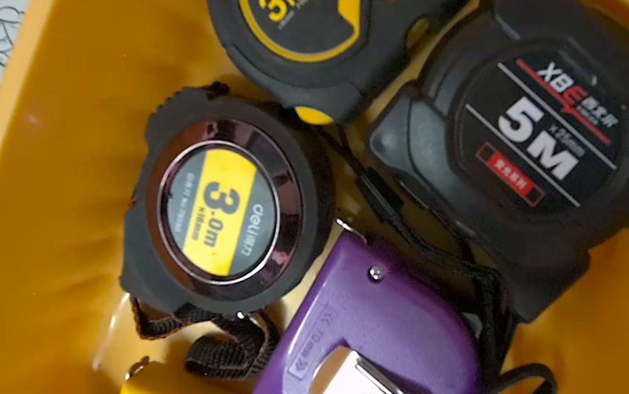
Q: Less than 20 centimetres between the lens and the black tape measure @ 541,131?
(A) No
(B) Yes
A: B
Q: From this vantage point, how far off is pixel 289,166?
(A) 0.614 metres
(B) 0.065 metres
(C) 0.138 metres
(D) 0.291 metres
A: C
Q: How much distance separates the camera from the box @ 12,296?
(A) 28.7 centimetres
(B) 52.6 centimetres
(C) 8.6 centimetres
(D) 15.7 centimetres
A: D
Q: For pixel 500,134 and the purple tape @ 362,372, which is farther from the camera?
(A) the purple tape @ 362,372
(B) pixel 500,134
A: A
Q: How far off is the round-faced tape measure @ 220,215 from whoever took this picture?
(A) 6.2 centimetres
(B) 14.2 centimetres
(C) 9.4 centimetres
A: B
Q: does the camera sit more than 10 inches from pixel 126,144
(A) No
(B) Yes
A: A
